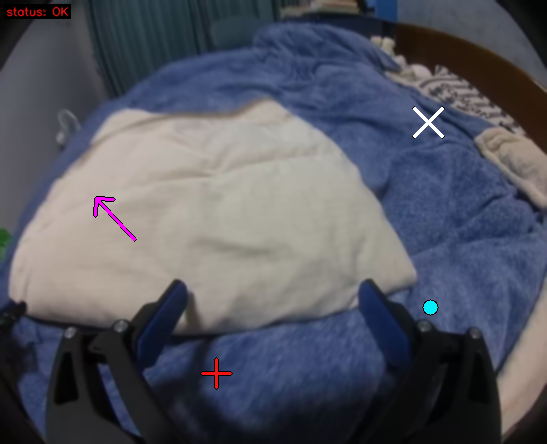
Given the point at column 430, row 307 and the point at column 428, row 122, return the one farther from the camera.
The point at column 428, row 122
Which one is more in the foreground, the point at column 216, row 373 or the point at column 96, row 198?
The point at column 216, row 373
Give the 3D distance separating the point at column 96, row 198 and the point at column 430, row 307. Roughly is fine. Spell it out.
Two hundred seventy-eight millimetres
